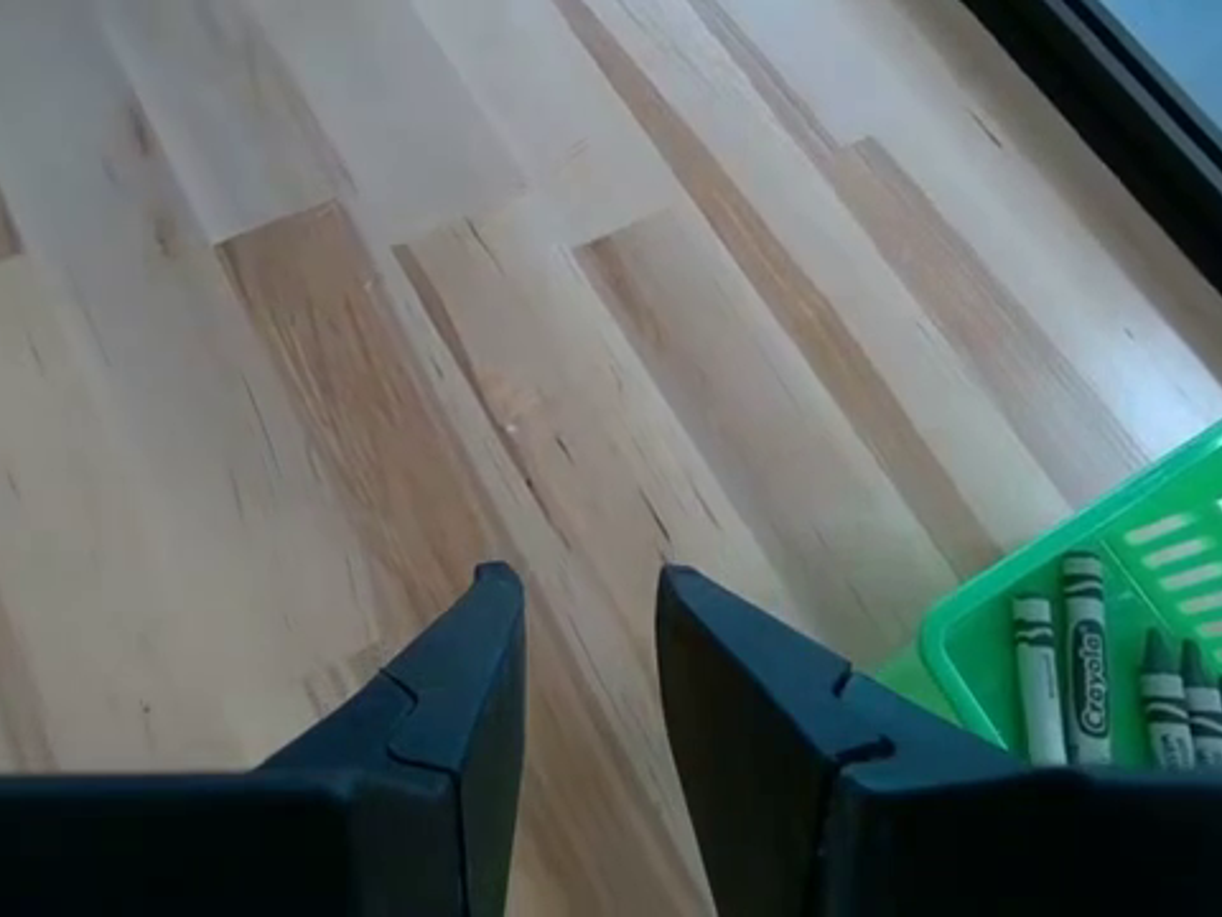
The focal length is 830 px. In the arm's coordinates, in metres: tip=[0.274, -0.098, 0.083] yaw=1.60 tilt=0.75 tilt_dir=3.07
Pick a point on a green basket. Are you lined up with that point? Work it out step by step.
Green basket: at (1159, 635)
Going straight down, the gripper lands at: (532, 685)
Error right in the image: about 0.165 m
Error up in the image: about 0.015 m
Image right, in the arm's axes = (cos(yaw), sin(yaw)) = (cos(1.60), sin(1.60)) = (-0.029, 1.000)
Image up, in the arm's axes = (-sin(yaw), cos(yaw)) = (-1.000, -0.029)
Move = error right * image right + error up * image up = 0.165 * (-0.029, 1.000) + 0.015 * (-1.000, -0.029) = (-0.020, 0.165) m
Goal = tip + move = (0.274, -0.098) + (-0.020, 0.165) = (0.254, 0.067) m
Distance to move = sqrt((-0.020)^2 + 0.165^2) = 0.166 m
Lined up (within 0.02 m)? 0.166 >= 0.02, so no
